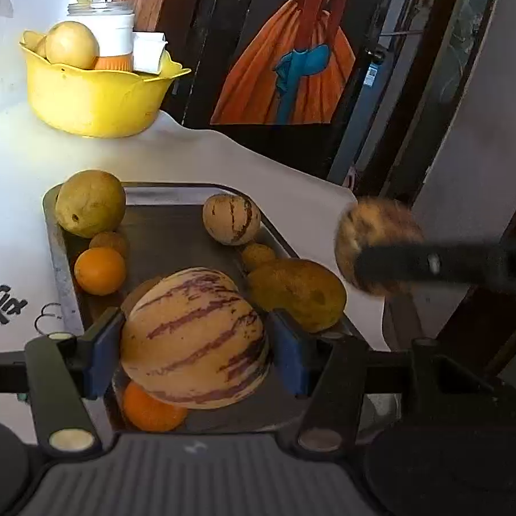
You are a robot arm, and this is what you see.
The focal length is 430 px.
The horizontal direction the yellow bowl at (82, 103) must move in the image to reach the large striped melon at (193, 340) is right.
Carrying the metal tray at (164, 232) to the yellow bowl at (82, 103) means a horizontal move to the left in the frame.
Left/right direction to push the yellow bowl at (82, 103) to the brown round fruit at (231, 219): right.
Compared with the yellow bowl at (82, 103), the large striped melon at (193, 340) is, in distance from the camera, closer.
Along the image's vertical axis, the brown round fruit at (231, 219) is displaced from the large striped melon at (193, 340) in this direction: up.
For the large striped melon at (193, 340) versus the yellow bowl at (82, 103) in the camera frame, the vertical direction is down.
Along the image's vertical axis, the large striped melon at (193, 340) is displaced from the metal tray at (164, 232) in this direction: down.
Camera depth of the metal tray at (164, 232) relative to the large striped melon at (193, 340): farther.
